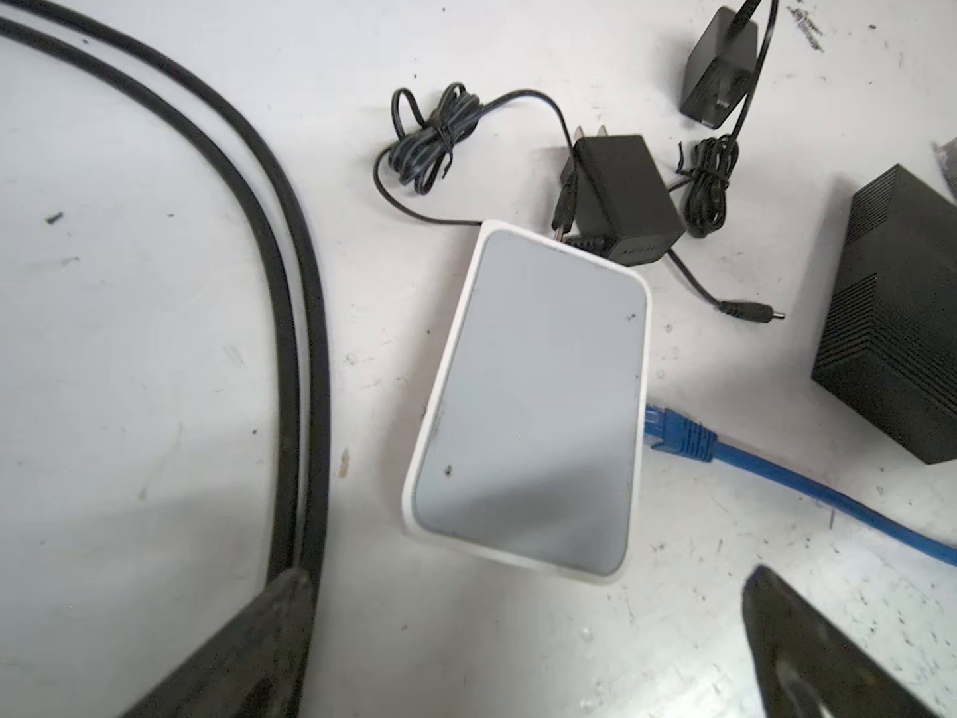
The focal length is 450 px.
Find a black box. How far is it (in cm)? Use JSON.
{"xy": [900, 361], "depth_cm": 18.9}
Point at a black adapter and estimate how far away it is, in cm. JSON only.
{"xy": [719, 77], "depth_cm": 23.8}
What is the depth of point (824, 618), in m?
0.077
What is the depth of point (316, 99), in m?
0.191
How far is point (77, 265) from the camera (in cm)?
14.0
